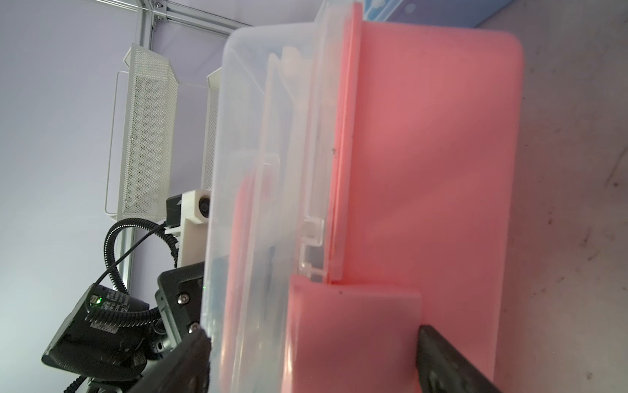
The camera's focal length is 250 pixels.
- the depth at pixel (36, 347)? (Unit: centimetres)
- Roughly 57.6 cm.
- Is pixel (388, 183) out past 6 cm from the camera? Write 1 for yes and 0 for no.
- 1
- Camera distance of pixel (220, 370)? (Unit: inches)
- 4.6 in or so.
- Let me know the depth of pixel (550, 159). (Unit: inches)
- 5.2 in from the camera.
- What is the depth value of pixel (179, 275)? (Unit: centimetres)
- Somewhere near 19.0 cm.
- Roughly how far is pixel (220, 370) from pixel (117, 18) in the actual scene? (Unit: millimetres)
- I'd say 810 mm.
